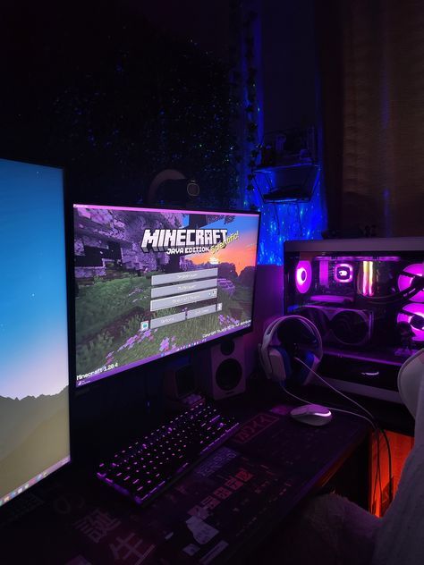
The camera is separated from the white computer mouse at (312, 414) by one hundred thirty-nine centimetres.
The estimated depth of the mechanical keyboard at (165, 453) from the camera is one hundred twenty-three centimetres.
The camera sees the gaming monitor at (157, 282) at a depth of one hundred thirty-five centimetres.
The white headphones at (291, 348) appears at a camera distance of one hundred sixty-one centimetres.
